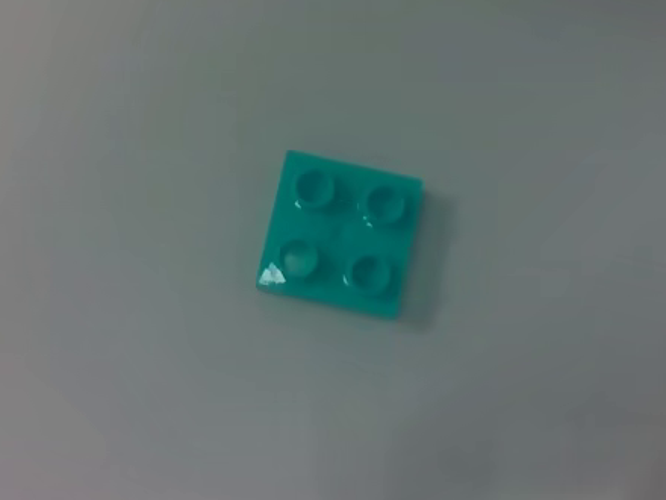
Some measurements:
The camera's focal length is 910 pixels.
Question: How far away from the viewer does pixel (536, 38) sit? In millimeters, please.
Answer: 222

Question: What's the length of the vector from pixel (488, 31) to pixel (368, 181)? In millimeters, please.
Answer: 50

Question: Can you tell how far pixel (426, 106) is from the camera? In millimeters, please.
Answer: 218

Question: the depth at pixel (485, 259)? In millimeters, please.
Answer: 214

